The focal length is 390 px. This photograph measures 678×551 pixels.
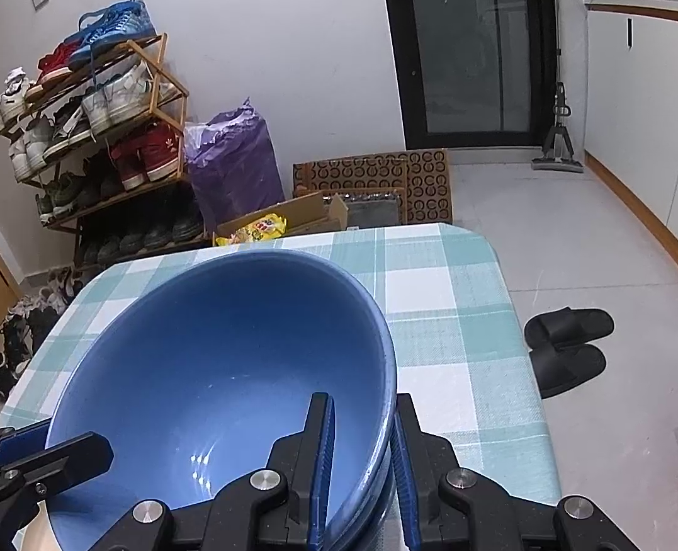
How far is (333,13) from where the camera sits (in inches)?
41.27

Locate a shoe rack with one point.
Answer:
(102,128)

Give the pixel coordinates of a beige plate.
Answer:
(39, 543)

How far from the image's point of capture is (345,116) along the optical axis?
127.4 cm

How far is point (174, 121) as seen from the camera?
111.7cm

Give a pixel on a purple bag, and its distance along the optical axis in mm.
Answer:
(234, 172), 1081 mm

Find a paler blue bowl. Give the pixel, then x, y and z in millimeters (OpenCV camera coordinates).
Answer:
(257, 379), at (-47, 58, 210)

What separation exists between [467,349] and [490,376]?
4.2 centimetres

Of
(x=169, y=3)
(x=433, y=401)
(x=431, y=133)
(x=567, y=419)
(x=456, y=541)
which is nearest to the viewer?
(x=456, y=541)

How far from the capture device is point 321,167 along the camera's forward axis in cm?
133.7

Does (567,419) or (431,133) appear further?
(431,133)

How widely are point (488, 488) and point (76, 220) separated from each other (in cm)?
189.7

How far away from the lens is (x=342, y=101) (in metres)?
1.239

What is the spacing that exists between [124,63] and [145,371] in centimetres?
120.8

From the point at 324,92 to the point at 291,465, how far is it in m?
1.325

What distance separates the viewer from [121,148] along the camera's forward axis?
1.068 metres

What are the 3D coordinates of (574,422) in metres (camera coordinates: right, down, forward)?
(0.568, 0.345, 0.758)

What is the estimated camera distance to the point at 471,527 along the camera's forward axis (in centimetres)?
5.9

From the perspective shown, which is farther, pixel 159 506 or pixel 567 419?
pixel 567 419

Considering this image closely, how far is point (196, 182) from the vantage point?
1075mm

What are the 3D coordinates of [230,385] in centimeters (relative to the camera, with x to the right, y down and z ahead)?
(-6.4, 6.2, 21.1)

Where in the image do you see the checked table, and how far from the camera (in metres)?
(454, 317), 0.431 metres
